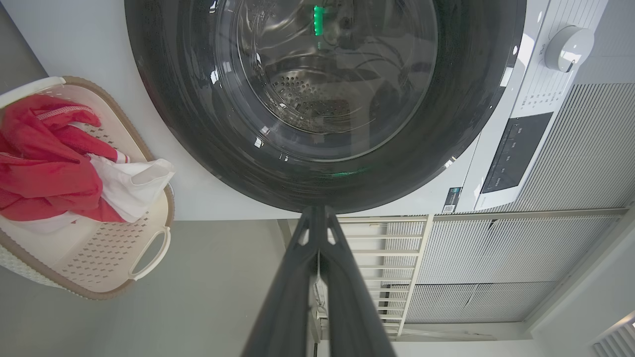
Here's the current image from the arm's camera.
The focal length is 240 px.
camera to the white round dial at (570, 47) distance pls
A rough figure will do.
306 millimeters

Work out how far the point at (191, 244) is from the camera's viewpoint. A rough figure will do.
789 millimeters

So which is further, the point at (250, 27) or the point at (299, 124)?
the point at (299, 124)

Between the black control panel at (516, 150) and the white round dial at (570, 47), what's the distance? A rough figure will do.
173 millimeters

